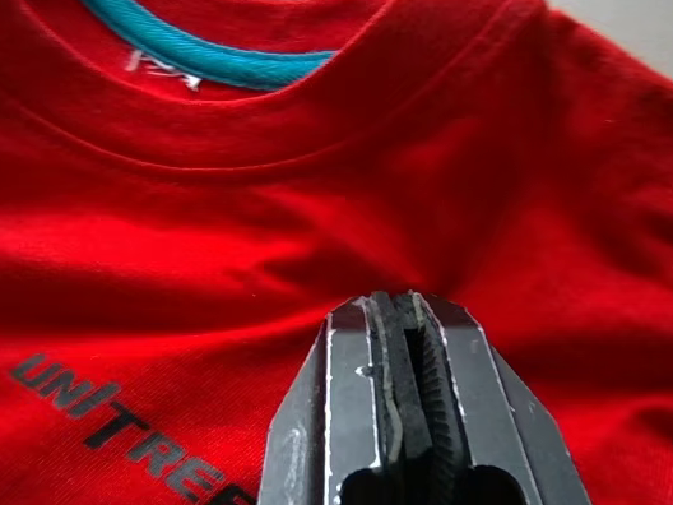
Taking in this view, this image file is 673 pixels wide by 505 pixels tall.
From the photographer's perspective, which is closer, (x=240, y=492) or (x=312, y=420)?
(x=312, y=420)

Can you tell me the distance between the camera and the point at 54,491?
9.1cm

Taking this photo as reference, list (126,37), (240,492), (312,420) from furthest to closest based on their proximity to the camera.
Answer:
(126,37)
(240,492)
(312,420)

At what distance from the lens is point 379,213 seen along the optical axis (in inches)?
4.10

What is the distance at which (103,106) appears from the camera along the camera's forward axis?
0.386ft

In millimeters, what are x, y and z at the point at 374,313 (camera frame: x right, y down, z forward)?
(6, 9, 77)

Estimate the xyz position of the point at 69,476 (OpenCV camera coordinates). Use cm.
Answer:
(-4.9, 4.1, 9.1)

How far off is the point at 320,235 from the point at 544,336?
0.048 meters

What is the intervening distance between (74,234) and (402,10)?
0.083 metres

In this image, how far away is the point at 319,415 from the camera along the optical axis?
2.44 inches

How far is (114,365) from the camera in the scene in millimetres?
98

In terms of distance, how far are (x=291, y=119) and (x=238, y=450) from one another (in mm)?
70

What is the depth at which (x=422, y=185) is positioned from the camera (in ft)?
0.337

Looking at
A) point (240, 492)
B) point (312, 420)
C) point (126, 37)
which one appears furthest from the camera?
point (126, 37)

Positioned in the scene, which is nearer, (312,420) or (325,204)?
(312,420)

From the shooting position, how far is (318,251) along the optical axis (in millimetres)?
103

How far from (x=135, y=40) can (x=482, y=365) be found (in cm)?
11.8

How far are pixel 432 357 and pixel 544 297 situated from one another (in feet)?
0.122

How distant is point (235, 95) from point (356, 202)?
0.146 ft

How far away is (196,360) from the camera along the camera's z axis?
0.321 ft

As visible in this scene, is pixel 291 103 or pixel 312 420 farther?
pixel 291 103

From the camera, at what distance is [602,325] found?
0.092 meters

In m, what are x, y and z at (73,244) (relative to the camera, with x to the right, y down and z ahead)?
(-0.056, -0.002, 0.106)
